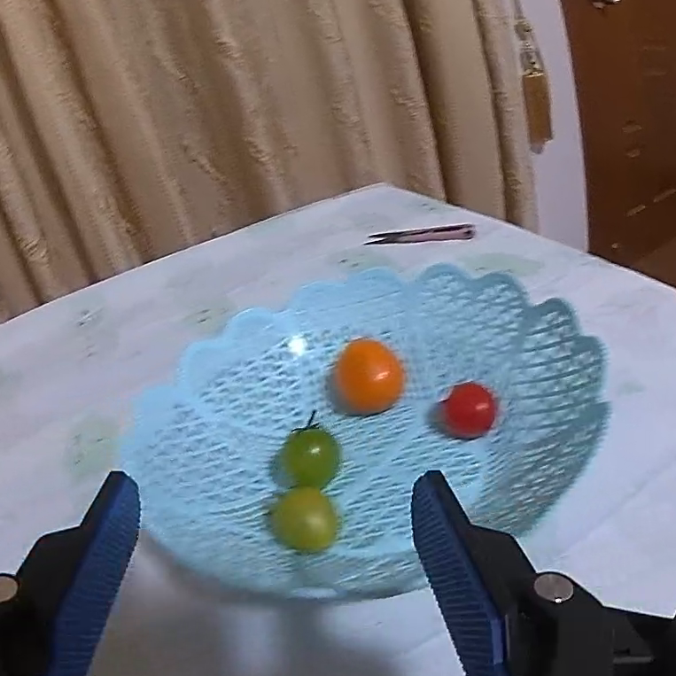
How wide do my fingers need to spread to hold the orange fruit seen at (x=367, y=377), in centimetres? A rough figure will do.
roughly 4cm
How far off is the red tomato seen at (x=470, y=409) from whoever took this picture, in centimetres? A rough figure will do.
That's 24cm.
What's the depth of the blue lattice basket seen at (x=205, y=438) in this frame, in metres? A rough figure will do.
Roughly 0.27m.
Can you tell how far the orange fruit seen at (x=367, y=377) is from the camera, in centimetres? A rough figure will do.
28cm or so.
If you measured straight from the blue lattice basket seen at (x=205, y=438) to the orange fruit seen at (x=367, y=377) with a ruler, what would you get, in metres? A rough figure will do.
Roughly 0.09m.
